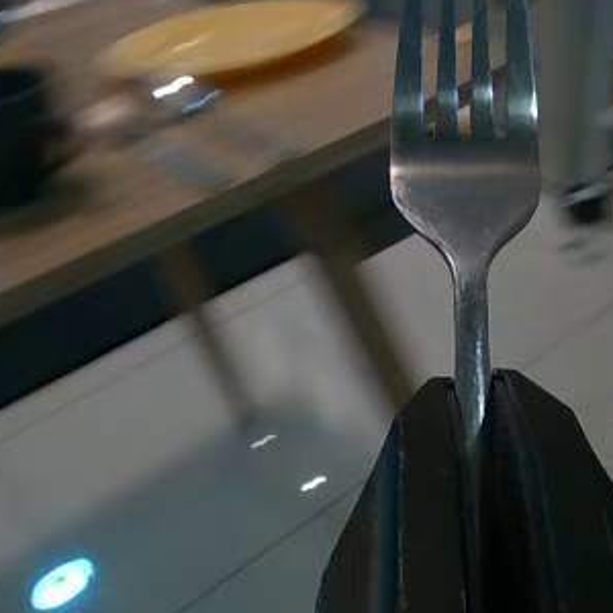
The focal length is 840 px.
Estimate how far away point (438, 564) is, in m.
0.070
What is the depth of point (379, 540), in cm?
7.4
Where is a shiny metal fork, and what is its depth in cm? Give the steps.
Location: (466, 191)
Edges: (391, 185), (538, 185)
Size in the image = 538 - 391 = 147 px
Actual size: about 2.3 cm
Depth = focal length * actual size / size in the image = 840 * 2.3 / 147 = 13.1 cm
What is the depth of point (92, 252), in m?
0.457
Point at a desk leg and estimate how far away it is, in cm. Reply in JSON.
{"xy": [184, 285], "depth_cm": 109.7}
